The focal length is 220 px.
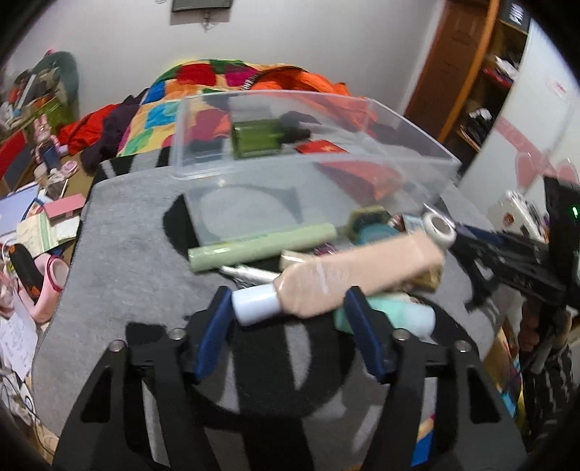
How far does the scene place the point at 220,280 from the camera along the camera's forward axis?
0.140m

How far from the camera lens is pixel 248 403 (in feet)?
0.299

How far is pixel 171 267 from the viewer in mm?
140

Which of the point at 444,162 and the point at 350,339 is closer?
the point at 350,339

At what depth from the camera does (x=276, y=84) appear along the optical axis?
0.491m

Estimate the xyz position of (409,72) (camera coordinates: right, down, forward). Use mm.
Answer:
(1275, -1727, 1651)

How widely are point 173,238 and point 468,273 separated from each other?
0.280 m

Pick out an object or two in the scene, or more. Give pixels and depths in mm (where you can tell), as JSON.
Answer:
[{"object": "white cap", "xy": [257, 304], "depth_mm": 113}, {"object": "clear plastic bin", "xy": [363, 145]}, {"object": "pale green tube", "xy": [261, 246], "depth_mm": 150}, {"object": "green bottle", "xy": [257, 138], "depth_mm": 219}]

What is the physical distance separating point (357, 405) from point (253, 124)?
26.2 centimetres

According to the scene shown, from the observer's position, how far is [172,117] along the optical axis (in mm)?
492

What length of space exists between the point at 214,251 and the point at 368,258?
0.322 ft

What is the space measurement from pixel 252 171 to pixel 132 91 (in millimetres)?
1804

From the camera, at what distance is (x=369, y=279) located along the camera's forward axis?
0.414 feet

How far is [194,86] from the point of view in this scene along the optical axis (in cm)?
57.6

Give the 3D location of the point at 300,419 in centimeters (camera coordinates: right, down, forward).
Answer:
(0.5, 9.9, 8.8)

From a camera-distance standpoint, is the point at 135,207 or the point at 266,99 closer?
the point at 135,207

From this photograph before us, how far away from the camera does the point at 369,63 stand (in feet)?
4.982

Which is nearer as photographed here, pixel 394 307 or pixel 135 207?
pixel 394 307
